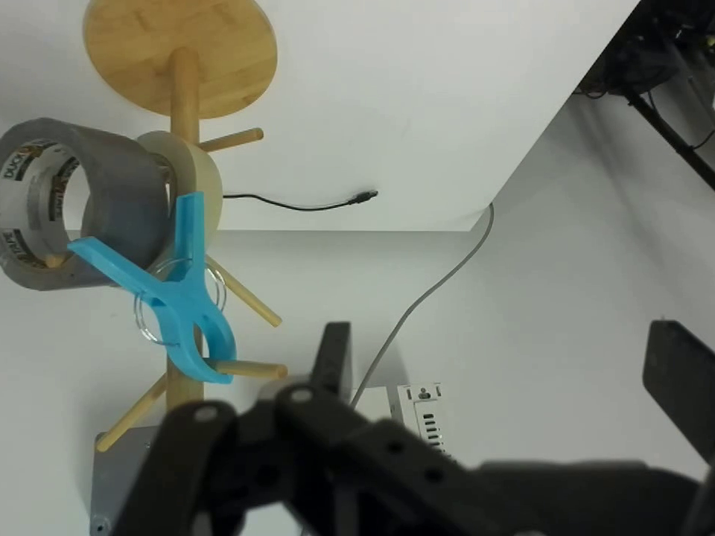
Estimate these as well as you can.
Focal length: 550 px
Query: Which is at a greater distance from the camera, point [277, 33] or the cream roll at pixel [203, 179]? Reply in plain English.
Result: From the camera's viewpoint, the farther of point [277, 33] and the cream roll at pixel [203, 179] is point [277, 33].
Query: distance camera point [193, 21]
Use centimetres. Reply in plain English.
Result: From where the picture was taken, point [193, 21] is about 47.6 cm away.
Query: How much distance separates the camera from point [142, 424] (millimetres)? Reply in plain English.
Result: In this image, the depth of point [142, 424] is roughly 661 mm.
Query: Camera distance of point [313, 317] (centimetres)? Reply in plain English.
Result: In this image, the depth of point [313, 317] is roughly 80.2 cm.
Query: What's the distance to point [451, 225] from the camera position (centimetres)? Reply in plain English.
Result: From the viewpoint of this photo, point [451, 225] is 87.6 cm away.
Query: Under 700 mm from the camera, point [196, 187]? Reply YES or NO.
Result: YES
